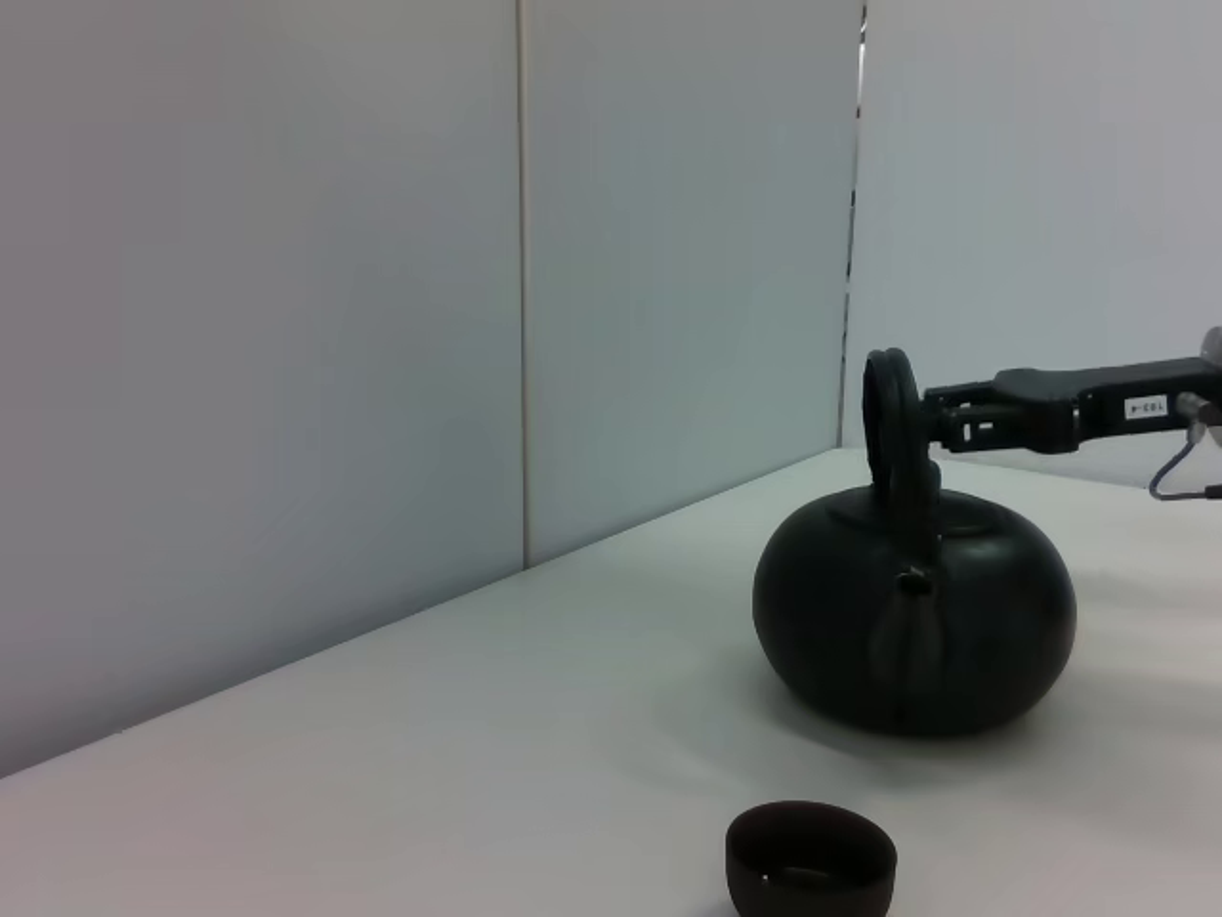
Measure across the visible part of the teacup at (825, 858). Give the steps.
True span ≈ 5.1 cm
Opposite edges: (726, 858), (896, 858)
Span in pixels = 896 - 726 = 170 px
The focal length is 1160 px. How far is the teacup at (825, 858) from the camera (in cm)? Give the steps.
Depth = focal length · true span / span in pixels = 1160 · 5.1 / 170 = 34.8 cm
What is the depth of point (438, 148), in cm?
58.9
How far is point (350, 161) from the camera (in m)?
0.549
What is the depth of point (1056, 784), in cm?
44.7
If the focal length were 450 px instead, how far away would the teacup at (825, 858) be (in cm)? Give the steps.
Depth = focal length · true span / span in pixels = 450 · 5.1 / 170 = 13.5 cm
